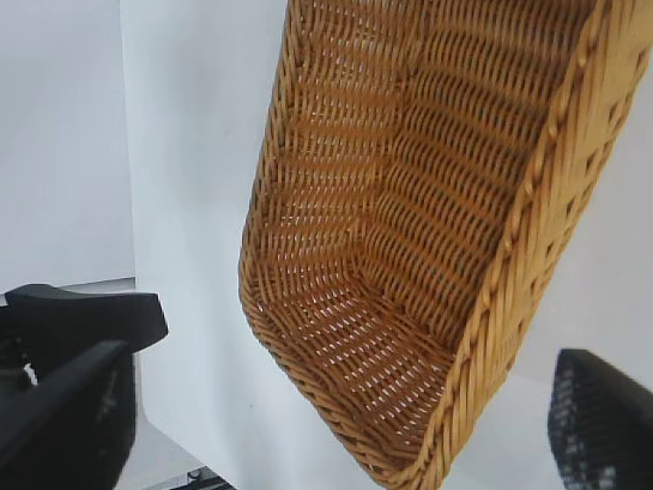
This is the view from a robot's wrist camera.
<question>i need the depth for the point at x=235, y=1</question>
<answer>The point at x=235, y=1 sits about 52.2 cm away.</answer>
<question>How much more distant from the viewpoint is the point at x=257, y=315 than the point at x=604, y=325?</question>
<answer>Depth difference is 9.2 cm.</answer>
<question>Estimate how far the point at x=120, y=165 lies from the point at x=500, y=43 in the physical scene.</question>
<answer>approx 58.4 cm</answer>
